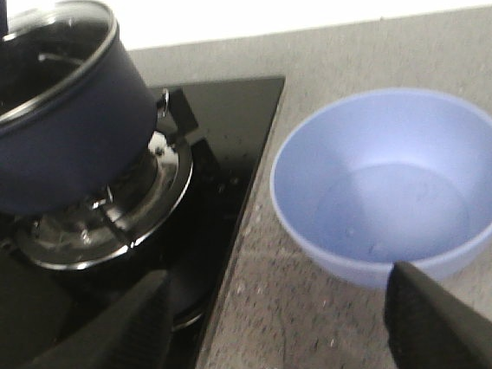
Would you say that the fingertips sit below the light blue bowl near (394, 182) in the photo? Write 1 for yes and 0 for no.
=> 1
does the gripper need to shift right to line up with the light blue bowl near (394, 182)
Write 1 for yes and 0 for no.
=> 1
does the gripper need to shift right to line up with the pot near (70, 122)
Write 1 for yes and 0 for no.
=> 0
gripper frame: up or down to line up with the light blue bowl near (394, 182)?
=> down
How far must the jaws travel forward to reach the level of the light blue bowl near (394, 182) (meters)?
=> roughly 0.209 m
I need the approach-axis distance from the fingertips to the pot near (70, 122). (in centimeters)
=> roughly 18.1 cm
